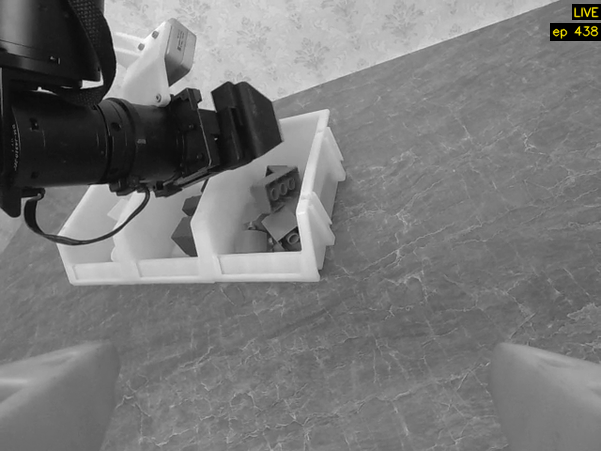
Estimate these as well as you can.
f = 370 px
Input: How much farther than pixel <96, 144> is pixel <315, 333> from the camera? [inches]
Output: Approximately 4.2in.
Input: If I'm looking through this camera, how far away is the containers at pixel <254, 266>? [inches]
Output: Approximately 14.1in.
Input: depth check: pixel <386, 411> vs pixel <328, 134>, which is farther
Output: Pixel <328, 134> is further.
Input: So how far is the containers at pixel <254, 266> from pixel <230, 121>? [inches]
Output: I'd say 5.7in.
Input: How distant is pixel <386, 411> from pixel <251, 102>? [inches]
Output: Estimated: 10.0in.
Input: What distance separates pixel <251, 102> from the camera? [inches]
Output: Somewhere near 11.0in.
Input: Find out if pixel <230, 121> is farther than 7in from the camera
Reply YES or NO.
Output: YES
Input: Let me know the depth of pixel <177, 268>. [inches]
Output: 15.7in from the camera.
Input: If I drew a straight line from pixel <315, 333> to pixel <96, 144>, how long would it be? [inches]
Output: Best guess: 9.1in.
